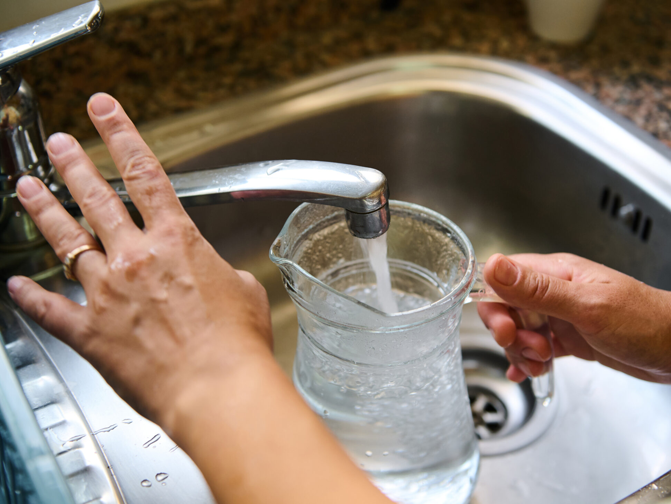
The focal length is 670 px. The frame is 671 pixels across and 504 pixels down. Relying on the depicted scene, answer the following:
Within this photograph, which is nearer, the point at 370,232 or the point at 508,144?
the point at 370,232

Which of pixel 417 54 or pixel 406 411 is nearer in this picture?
pixel 406 411

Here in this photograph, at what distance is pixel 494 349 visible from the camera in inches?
28.0

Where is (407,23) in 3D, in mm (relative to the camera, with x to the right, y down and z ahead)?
(92, -293, 856)

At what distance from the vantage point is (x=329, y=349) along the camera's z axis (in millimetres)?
430

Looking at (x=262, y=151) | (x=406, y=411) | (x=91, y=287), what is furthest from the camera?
(x=262, y=151)

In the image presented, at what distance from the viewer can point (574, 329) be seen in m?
0.60

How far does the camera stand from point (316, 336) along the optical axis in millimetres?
432

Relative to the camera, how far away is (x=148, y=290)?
0.34 m

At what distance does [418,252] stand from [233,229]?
276 millimetres

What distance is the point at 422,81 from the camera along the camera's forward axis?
75 cm

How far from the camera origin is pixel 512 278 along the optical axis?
0.45 meters

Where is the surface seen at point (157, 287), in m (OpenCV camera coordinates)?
(-0.09, 0.02, 0.34)

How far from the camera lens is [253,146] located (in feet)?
2.31

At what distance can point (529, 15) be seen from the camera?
83cm

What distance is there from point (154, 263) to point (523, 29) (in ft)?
2.18

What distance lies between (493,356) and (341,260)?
27 centimetres

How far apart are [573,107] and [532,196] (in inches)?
4.3

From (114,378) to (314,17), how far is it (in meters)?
0.61

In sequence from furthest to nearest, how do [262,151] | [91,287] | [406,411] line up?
[262,151]
[406,411]
[91,287]

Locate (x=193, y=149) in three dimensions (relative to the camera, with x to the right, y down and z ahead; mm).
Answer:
(-140, -101, 668)

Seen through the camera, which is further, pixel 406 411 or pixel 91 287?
pixel 406 411

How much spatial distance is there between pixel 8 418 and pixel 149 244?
0.38 feet
